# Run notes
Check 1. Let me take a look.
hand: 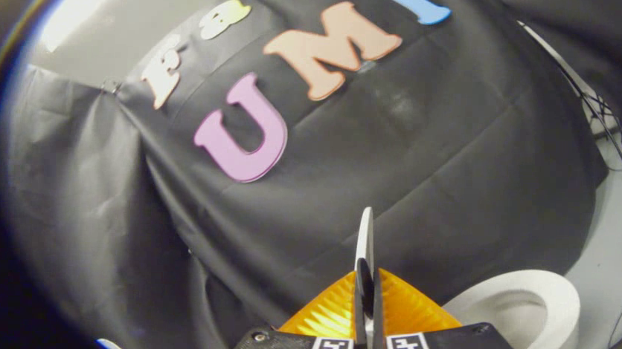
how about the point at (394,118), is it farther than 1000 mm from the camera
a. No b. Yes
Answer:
a.
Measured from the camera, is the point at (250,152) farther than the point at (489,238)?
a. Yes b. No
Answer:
a.
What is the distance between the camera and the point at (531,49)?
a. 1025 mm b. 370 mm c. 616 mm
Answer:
b.
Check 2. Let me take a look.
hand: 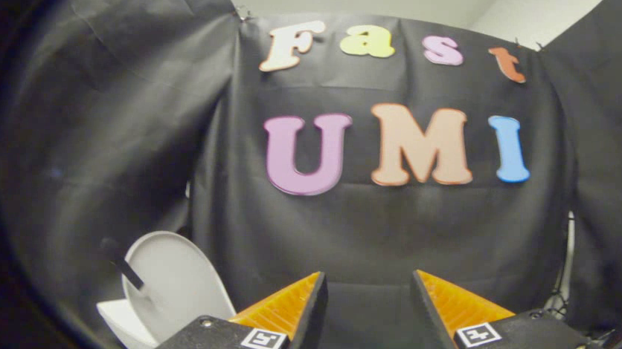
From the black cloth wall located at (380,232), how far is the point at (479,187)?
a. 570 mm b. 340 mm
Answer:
b.
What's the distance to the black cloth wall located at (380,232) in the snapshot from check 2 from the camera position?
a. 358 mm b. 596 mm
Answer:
b.
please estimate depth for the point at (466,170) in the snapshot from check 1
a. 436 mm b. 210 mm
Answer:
a.
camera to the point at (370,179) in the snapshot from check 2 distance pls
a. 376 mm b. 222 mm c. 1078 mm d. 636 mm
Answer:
d.
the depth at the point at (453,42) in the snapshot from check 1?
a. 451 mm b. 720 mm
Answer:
a.
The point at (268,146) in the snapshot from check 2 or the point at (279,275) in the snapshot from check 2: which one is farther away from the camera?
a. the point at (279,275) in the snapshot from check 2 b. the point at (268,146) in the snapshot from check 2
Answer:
b.
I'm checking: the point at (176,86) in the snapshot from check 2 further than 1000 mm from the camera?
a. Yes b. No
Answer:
b.
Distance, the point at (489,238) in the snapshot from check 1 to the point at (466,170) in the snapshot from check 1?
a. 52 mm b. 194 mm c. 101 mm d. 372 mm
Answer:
b.
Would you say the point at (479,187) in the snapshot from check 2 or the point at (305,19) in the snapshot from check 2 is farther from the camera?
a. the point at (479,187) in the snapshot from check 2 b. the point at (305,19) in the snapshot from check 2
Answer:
b.
